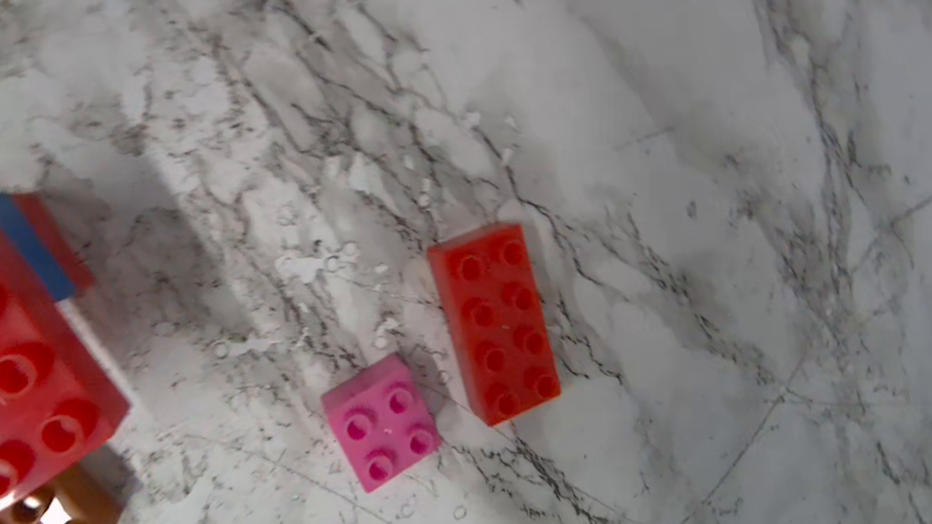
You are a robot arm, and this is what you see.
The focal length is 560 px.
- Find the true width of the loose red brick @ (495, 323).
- 35mm
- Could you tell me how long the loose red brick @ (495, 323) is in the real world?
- 66mm
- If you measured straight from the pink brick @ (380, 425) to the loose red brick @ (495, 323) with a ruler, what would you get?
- 53mm
